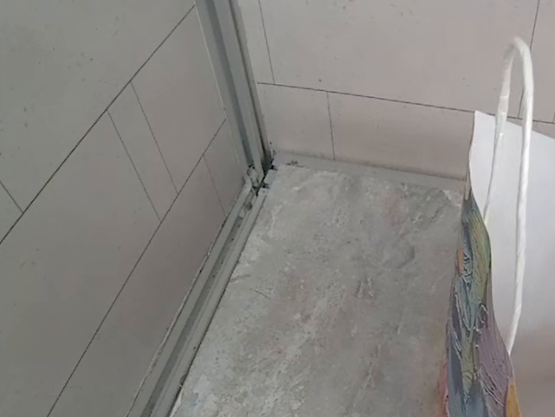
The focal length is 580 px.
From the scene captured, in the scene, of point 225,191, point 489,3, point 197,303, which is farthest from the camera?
point 225,191

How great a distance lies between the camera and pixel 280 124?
0.729 m

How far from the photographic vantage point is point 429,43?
0.588m

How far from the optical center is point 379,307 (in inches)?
21.66

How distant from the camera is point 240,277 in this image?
1.975 feet

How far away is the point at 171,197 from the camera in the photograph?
621 millimetres

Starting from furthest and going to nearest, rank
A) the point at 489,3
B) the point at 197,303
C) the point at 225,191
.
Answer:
the point at 225,191 > the point at 197,303 > the point at 489,3

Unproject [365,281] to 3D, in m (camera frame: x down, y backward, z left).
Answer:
(0.069, -0.575, -0.089)

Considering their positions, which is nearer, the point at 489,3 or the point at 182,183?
the point at 489,3

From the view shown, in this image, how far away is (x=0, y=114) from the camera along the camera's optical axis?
0.433 metres

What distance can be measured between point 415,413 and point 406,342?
0.069m

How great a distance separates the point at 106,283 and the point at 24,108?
0.495 feet

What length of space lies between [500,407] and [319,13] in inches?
18.57

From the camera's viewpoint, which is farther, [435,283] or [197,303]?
[197,303]

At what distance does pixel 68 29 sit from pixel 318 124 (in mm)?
295

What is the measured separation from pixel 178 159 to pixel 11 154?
0.199 m

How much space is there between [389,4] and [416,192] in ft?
0.599

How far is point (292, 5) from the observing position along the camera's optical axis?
2.044 ft

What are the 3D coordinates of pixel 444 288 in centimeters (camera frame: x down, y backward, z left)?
(7.4, -55.2, -16.5)

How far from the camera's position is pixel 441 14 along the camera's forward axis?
56.5 cm

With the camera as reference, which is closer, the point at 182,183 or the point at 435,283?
the point at 435,283

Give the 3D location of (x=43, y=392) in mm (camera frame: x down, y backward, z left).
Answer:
(133, -481, 169)

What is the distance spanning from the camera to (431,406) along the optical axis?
0.472 metres
